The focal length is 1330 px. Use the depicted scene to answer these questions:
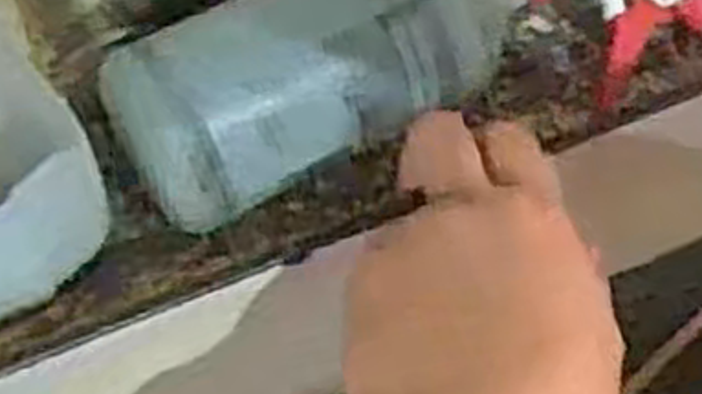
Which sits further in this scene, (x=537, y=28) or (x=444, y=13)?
(x=537, y=28)

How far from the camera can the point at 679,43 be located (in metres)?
0.511

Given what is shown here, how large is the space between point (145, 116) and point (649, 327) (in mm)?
491

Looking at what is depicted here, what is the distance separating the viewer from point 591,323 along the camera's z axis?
14.83 inches

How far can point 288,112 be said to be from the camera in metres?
0.453

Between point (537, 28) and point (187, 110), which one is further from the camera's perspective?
point (537, 28)

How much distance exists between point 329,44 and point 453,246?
0.114 m

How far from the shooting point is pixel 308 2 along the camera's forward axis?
456mm

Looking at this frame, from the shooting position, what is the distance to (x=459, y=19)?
466 mm

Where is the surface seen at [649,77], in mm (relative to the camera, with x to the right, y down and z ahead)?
(117, -46, 510)

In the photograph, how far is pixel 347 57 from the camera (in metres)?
0.460

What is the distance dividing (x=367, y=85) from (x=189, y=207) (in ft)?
0.241

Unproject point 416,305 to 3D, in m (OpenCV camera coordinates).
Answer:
(0.018, 0.030, 0.368)

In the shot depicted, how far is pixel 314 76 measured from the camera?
1.498ft

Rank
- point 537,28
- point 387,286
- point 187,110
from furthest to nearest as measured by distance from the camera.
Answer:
point 537,28, point 187,110, point 387,286

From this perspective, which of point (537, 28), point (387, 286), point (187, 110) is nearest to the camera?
point (387, 286)

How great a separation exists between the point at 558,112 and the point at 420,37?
7.3cm

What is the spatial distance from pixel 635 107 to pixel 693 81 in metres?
0.028

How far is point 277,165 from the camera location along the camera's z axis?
0.453 metres

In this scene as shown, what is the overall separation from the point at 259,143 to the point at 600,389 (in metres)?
0.146

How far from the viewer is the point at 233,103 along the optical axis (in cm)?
44.4

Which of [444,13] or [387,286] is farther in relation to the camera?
[444,13]

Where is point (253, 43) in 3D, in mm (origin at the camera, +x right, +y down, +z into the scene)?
(-32, -52, 450)
